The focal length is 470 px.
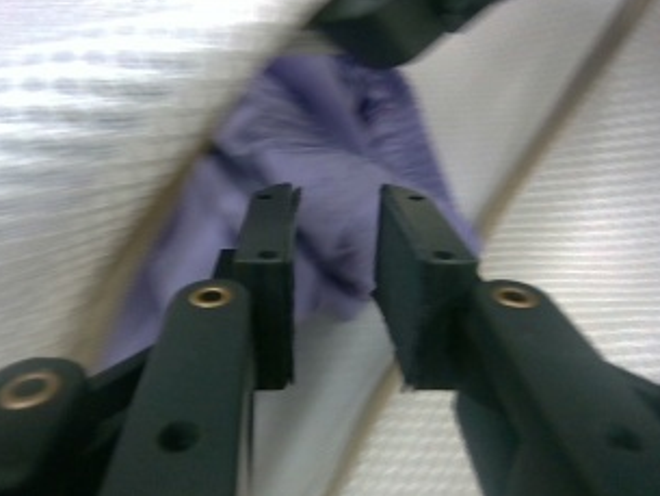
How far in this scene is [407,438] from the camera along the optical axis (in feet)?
0.46

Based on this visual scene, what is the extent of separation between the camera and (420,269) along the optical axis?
0.07m

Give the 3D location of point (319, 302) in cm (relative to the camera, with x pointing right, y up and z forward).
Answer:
(-0.4, -1.8, 15.4)

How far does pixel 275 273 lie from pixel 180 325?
17mm

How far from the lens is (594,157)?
0.656 ft

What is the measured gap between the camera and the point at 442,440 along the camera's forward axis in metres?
0.14

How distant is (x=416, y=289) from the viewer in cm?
7.6

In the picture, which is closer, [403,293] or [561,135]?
[403,293]

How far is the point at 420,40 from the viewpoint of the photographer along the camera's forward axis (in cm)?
10.3

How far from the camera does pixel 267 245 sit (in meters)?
0.08

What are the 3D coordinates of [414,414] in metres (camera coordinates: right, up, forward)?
(0.025, -0.050, 0.143)

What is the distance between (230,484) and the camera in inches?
1.63

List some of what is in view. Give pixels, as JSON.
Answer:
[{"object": "purple cloth", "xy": [336, 128]}]

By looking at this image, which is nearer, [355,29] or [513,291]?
[513,291]

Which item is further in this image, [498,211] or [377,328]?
[498,211]

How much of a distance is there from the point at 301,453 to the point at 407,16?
117 millimetres

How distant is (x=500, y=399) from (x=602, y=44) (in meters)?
0.23
